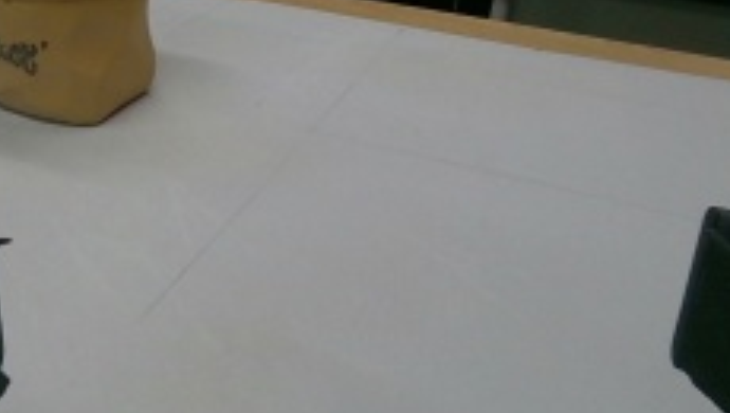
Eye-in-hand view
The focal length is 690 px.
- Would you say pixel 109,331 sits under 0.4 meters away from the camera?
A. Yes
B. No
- A
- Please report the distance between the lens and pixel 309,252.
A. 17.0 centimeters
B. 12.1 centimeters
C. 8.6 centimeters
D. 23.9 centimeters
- D
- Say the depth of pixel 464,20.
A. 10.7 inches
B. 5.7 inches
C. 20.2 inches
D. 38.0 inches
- C
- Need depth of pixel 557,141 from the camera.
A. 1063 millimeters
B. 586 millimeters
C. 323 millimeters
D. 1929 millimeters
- C
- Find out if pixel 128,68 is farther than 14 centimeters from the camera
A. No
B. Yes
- B
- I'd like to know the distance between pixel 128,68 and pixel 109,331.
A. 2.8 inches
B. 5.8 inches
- B
